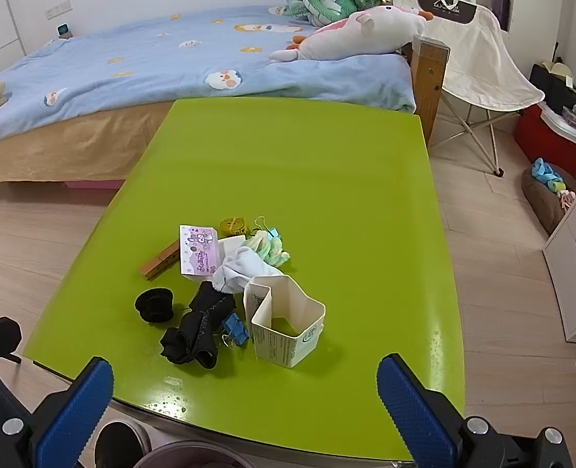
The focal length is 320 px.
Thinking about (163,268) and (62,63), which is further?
(62,63)

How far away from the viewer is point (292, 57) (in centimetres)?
65.6

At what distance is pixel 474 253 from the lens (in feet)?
2.78

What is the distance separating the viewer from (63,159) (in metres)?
0.79

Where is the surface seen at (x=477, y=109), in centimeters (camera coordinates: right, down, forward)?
(97.5, -65.2, 131.7)

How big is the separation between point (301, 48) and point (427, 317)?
0.64m

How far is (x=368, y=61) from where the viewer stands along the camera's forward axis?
604 mm

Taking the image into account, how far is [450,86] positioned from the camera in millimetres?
970

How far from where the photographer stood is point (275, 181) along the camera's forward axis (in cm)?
42.1

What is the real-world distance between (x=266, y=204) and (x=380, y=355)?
0.22 metres

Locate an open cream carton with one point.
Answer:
(287,329)

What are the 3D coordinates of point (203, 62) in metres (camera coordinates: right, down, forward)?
(-0.201, -0.453, 0.720)

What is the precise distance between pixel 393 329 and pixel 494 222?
920mm

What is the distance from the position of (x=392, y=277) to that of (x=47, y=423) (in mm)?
318

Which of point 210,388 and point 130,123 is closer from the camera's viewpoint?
point 210,388

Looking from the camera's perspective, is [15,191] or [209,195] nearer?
[209,195]

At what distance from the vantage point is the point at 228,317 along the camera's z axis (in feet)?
0.86

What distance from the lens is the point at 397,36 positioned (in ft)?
1.90
